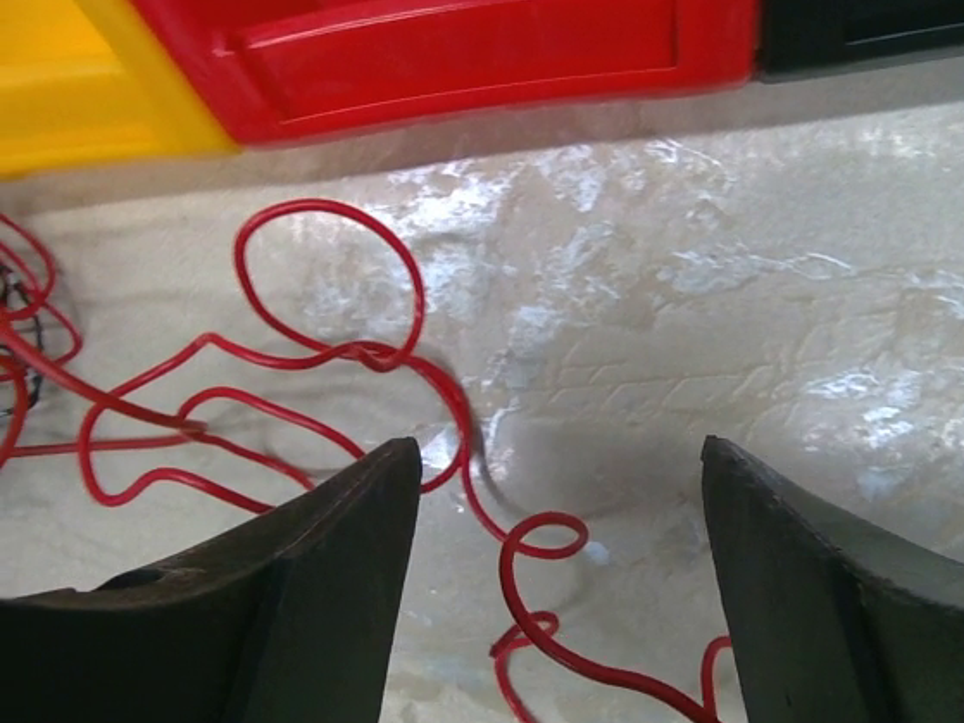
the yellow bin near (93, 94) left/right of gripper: Left.
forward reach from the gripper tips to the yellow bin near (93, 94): 0.07 m.
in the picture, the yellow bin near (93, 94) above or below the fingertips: Above.
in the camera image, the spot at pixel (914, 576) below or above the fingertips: Below.
